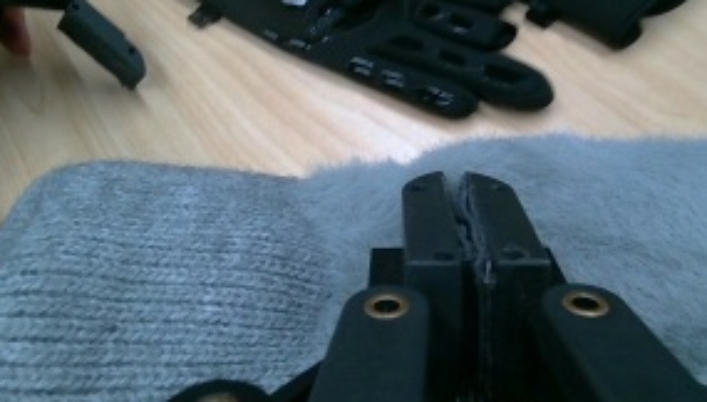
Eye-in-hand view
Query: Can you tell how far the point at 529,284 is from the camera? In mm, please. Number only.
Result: 78
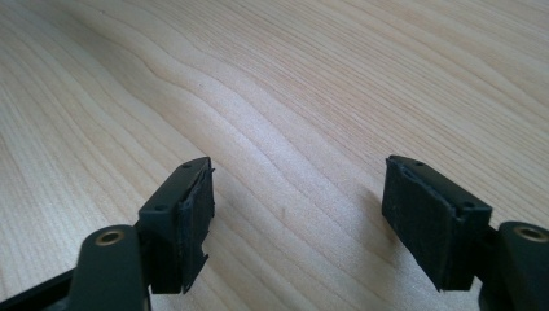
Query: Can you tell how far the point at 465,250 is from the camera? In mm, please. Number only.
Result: 61
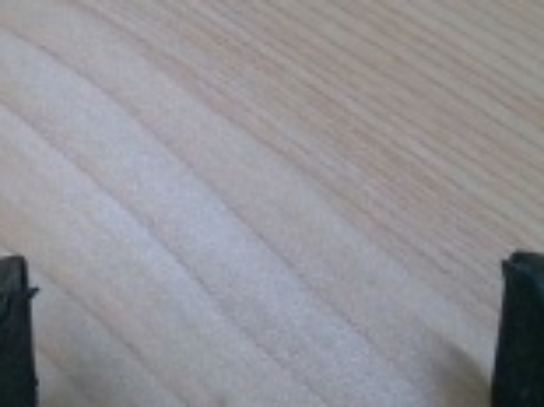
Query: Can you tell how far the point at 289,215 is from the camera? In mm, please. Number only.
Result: 123
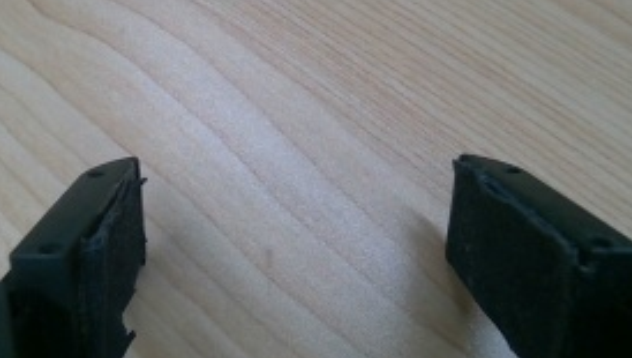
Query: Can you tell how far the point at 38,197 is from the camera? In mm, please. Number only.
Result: 106
